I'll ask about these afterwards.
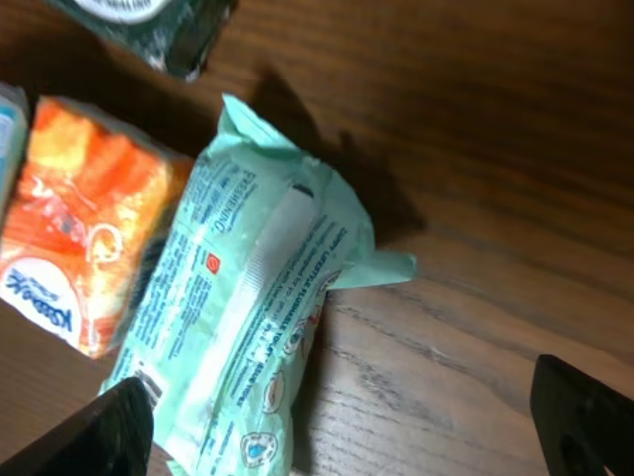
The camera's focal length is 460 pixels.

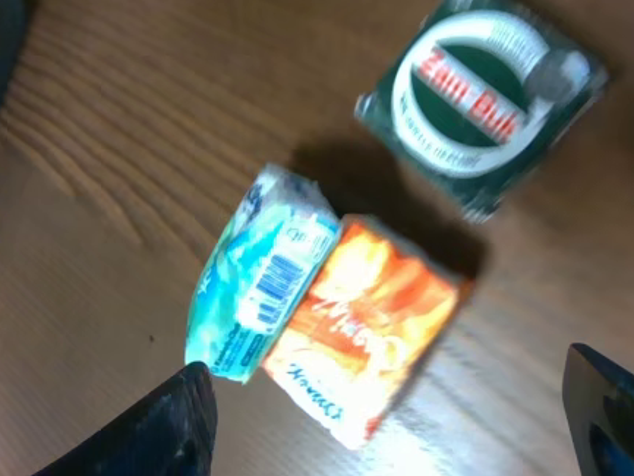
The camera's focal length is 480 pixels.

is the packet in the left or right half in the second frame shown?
Right
